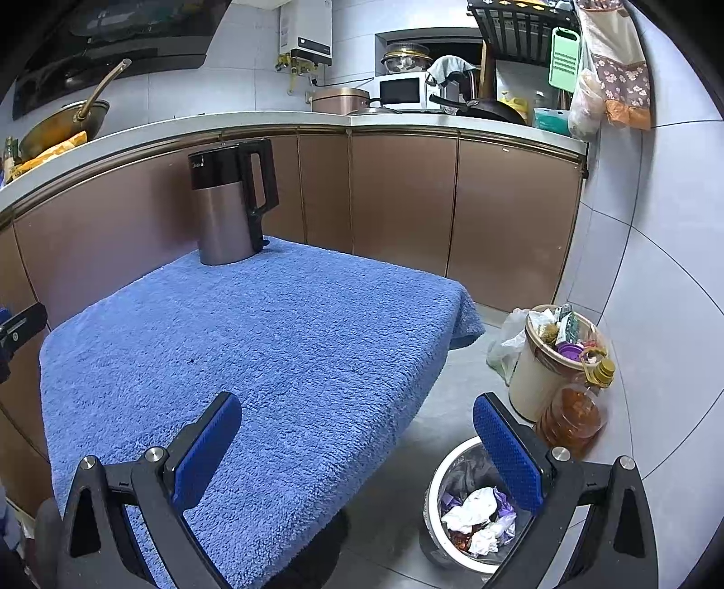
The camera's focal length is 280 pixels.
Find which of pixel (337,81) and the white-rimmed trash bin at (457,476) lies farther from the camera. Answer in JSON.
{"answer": "pixel (337,81)"}
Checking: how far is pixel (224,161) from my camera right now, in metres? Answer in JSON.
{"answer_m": 0.426}
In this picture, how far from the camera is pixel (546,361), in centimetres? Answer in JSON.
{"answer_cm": 57.2}
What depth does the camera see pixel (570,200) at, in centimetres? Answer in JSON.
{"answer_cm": 67.5}
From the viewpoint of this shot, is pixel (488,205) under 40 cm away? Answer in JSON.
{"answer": false}
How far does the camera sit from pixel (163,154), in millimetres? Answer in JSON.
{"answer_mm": 444}
